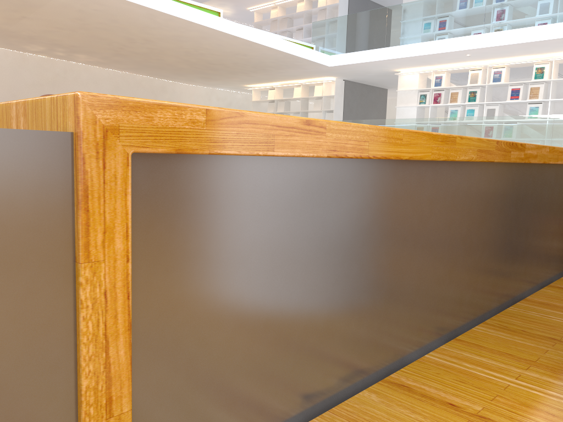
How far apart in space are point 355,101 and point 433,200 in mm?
11432

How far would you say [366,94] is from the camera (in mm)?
12223

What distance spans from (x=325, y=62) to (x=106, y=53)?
458 centimetres

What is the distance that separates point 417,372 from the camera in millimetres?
833

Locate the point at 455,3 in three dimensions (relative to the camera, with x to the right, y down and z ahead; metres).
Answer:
(2.90, -3.47, 8.13)

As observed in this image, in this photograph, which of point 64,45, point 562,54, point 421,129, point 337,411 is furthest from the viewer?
point 64,45

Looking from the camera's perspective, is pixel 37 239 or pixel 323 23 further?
pixel 323 23

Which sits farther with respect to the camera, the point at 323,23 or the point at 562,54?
the point at 323,23

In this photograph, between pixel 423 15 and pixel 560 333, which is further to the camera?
pixel 423 15

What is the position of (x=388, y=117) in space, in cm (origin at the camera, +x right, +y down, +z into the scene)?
(331, -290, 1508)

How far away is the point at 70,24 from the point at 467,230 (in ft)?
29.2

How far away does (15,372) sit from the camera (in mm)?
396

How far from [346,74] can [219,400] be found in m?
10.8

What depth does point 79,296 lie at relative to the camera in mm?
422

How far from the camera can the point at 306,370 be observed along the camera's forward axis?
67cm

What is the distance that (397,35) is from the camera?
890 cm

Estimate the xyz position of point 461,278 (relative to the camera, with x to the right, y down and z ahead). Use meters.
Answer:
(0.38, 0.14, 1.02)

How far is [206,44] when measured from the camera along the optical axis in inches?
354

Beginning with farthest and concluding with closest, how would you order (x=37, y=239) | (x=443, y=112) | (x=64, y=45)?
(x=443, y=112)
(x=64, y=45)
(x=37, y=239)

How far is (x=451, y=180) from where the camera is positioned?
936mm

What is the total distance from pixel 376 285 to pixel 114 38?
952 cm

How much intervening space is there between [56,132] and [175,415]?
0.32 m

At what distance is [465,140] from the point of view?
95 cm
